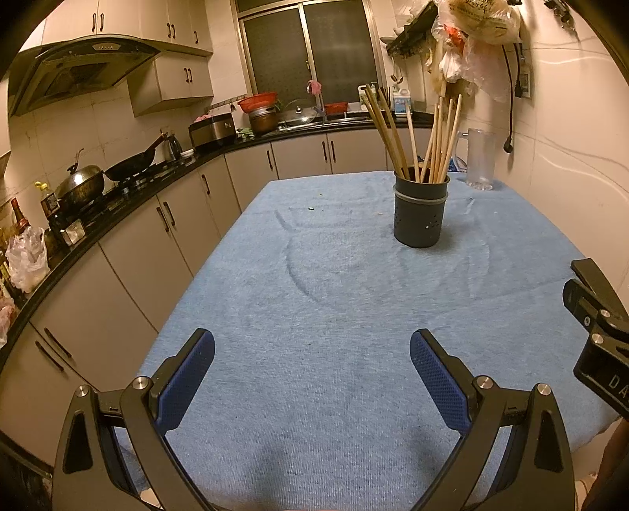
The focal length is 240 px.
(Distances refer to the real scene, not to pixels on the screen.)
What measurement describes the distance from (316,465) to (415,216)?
1.008 feet

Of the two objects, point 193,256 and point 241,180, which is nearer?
point 193,256

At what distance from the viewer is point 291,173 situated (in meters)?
1.555

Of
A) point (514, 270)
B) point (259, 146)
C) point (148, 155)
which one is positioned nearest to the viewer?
point (514, 270)

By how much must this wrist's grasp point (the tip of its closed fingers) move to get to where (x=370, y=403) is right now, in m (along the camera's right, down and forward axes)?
(0.048, 0.081, 0.040)

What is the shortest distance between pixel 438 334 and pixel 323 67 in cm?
218.5

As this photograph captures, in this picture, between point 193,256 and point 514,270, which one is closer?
point 514,270

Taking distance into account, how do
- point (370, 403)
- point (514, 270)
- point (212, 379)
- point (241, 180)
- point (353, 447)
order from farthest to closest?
point (241, 180) → point (514, 270) → point (212, 379) → point (370, 403) → point (353, 447)

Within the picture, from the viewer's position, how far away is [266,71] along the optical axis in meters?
1.596

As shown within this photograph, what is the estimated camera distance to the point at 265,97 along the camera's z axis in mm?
1512

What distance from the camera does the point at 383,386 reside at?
180 mm

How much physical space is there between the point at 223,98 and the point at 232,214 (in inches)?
44.40

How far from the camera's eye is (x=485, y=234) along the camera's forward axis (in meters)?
0.331

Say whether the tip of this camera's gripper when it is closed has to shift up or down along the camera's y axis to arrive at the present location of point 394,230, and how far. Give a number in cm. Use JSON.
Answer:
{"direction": "up", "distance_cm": 8.4}

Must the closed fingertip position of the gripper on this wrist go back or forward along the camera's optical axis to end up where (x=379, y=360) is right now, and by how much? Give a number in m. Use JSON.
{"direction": "forward", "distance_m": 0.072}

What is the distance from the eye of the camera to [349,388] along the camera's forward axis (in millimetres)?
185

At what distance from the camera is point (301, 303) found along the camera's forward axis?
277 millimetres

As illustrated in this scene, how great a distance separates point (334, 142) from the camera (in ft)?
4.589

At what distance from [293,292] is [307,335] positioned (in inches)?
2.79

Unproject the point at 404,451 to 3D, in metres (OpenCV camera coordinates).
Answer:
(0.069, 0.142, 0.129)

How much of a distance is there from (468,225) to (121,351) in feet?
3.620

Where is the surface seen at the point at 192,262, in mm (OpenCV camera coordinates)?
(-638, 3, 1174)

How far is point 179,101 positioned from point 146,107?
32.0 centimetres

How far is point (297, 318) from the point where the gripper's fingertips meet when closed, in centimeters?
13.3

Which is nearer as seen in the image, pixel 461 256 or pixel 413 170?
pixel 461 256

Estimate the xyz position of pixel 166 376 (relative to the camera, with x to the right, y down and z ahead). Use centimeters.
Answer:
(-5.2, 4.1, 6.8)

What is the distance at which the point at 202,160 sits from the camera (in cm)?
124.4
